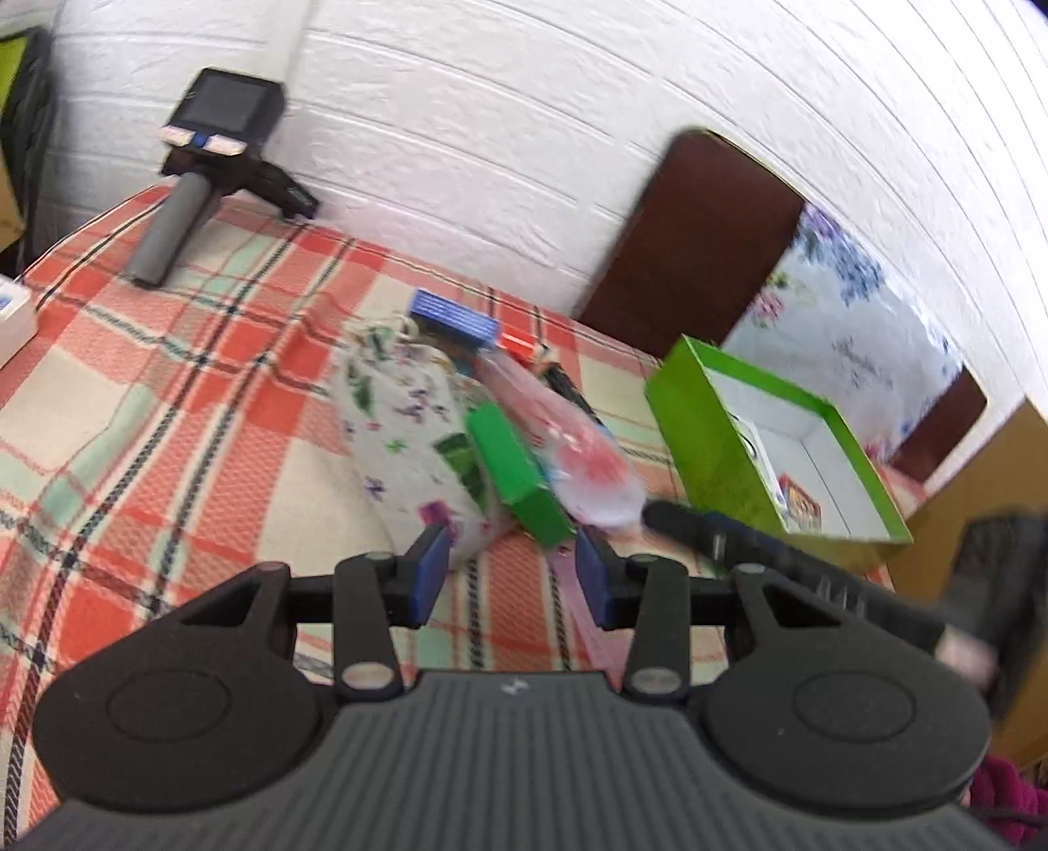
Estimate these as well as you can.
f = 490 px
To be in the horizontal centre of the wrist-camera image, the colourful card pack would need to be nudged to the left.
Pushing the colourful card pack to the floral pouch moves it, in depth from the camera, closer
If the robot picked up the colourful card pack, it would carry it to the grey handle by moving it to the left in the frame.
the on-screen vertical direction for getting the colourful card pack to the blue box near (456, 318) is up
Moving the floral pouch over to the colourful card pack requires a horizontal shift in the frame to the right.
